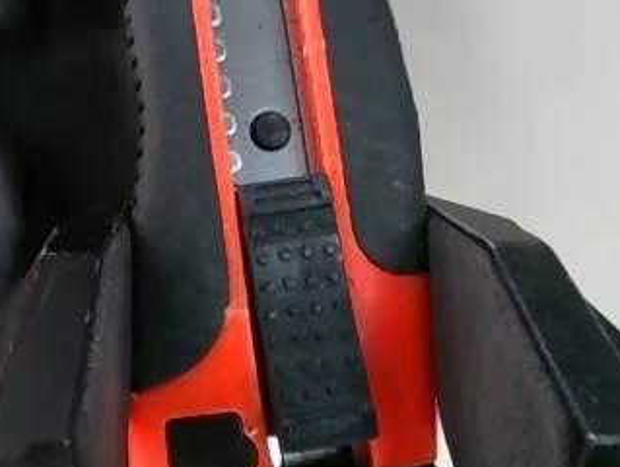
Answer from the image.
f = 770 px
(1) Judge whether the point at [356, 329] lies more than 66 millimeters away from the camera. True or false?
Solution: true
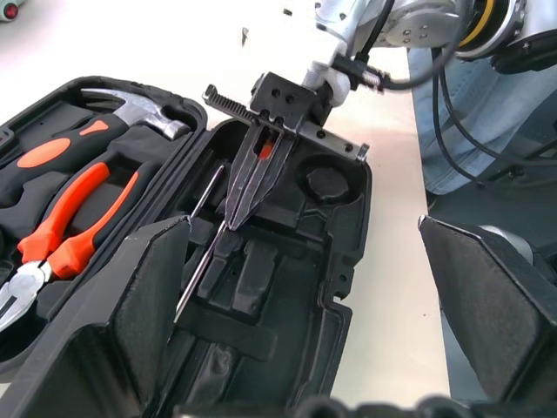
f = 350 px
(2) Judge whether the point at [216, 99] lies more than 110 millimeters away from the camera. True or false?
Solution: true
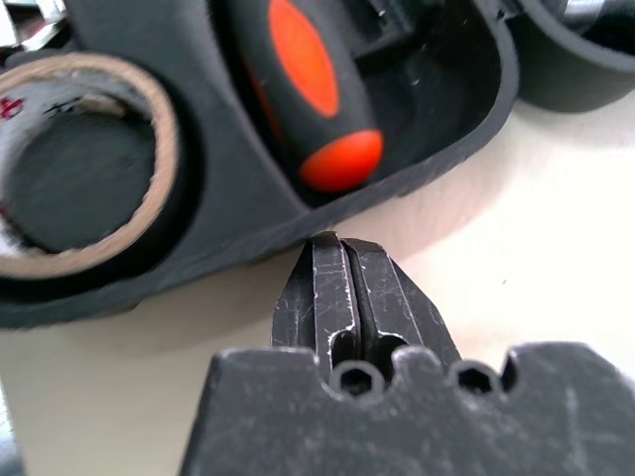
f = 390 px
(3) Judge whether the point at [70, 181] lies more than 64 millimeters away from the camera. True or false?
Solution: true
